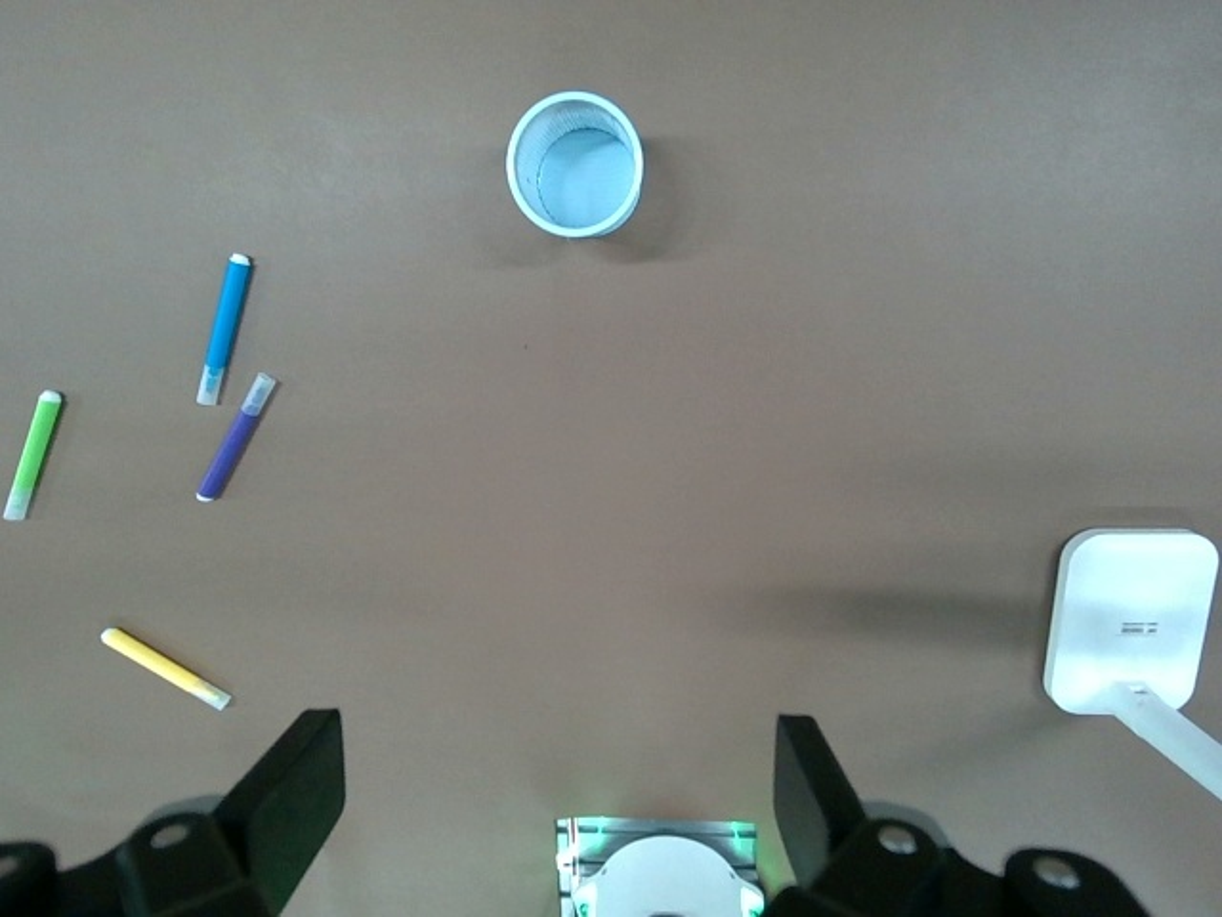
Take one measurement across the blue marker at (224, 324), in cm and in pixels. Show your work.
Actual size ≈ 13.4 cm
Endpoints: (207, 403), (241, 254)
Size in the image = √((241 - 207)² + (403 - 254)²) = 153 px
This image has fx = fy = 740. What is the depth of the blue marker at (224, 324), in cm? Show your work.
Depth = focal length · actual size / size in the image = 740 · 13.4 / 153 = 64.8 cm
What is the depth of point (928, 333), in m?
0.589
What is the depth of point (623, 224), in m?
0.586
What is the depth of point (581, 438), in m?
0.631
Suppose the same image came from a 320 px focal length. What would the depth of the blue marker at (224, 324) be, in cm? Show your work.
Depth = focal length · actual size / size in the image = 320 · 13.4 / 153 = 28.0 cm
